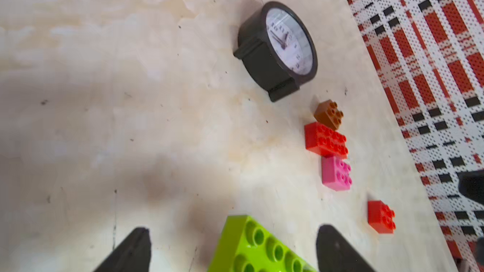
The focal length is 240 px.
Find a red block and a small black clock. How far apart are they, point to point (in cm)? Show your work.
Red block: pixel (326, 141), depth ≈ 30.6 cm
Small black clock: pixel (283, 33), depth ≈ 31.4 cm
Offset across the image ≈ 14.0 cm
Depth offset = 31.4 - 30.6 = 0.8 cm
Straight-line distance = sqrt(offset across the image^2 + depth offset^2) = sqrt(14.0^2 + 0.8^2) = 14.0 cm
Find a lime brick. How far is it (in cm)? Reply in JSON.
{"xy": [256, 266], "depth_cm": 12.6}
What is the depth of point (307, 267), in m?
0.147
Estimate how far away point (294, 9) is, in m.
0.422
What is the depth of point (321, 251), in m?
0.091
